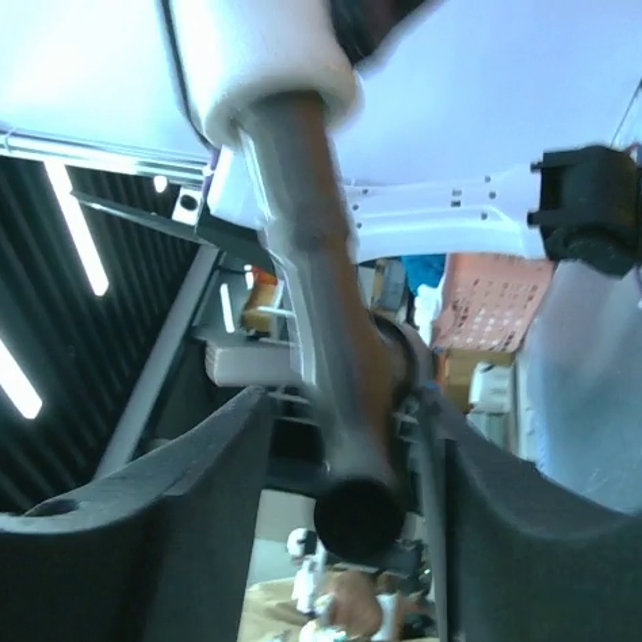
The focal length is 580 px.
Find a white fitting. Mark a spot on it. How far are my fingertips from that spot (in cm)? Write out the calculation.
Where the fingertips would meet: at (342, 398), depth ≈ 14.9 cm
White fitting: at (263, 61), depth ≈ 11.5 cm
Ahead = object depth − fingertip depth = 11.5 − 14.9 = -3.4 cm
Right of the fingertips ≈ -1.4 cm
Down from the fingertips ≈ -7.1 cm
Straight-line distance = √(ahead² + right² + down²) = √((-3.4)² + (-1.4)² + (-7.1)²) = 8.0 cm
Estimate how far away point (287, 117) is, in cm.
12.1
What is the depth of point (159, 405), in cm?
426.7
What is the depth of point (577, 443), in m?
0.699
